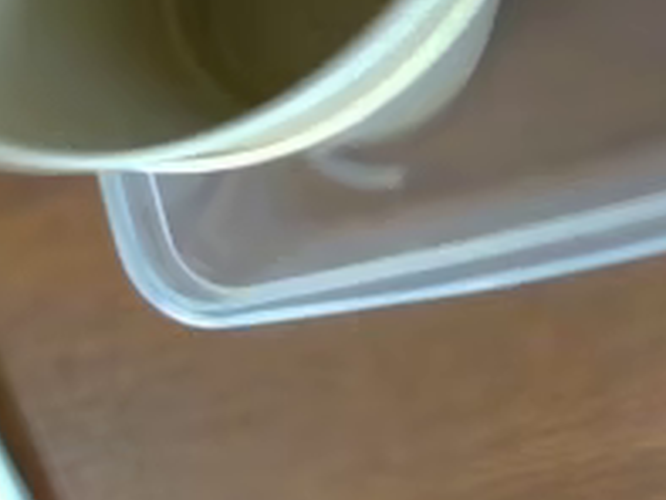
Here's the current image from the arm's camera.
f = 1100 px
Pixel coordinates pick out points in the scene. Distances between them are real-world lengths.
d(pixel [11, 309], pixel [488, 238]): 145 mm.
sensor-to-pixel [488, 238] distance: 302 mm.
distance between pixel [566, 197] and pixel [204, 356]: 111 mm.
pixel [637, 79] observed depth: 292 mm.
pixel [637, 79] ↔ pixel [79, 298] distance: 170 mm.
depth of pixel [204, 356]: 320 mm.
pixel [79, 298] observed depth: 326 mm.
